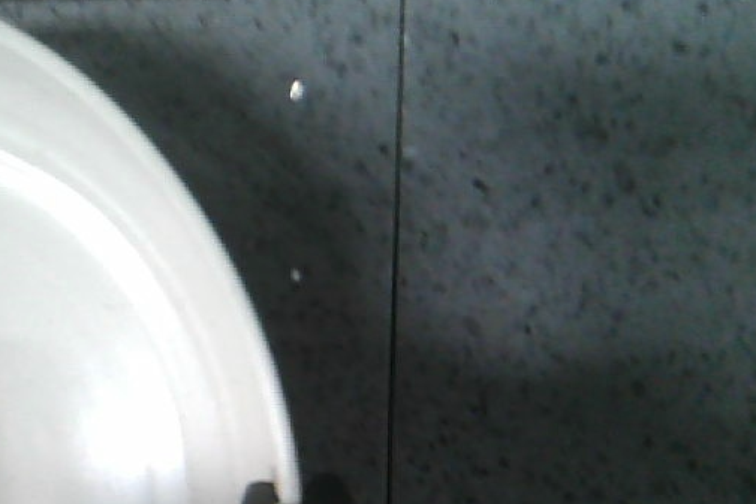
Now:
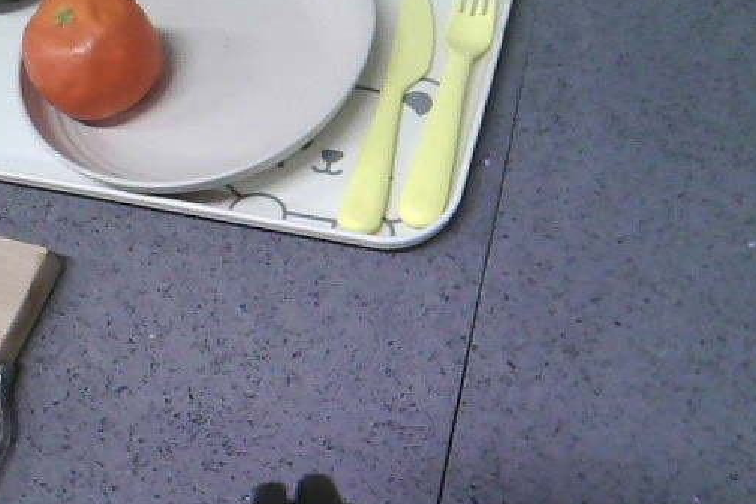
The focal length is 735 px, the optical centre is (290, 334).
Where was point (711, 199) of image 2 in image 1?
out of view
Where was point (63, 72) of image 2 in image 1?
out of view
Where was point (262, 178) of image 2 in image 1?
out of view
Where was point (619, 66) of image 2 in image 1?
out of view
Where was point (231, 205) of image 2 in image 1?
out of view
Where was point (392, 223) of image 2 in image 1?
out of view
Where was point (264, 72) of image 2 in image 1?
out of view
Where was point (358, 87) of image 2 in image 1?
out of view
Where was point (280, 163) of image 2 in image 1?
out of view
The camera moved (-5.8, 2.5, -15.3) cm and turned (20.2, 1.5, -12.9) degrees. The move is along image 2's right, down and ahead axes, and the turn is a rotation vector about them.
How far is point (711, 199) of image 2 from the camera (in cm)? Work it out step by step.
Match in image 1: out of view, so can't triangulate
Depth: about 34.6 cm
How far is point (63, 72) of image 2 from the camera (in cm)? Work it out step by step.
Match in image 1: out of view, so can't triangulate
Depth: about 37.9 cm
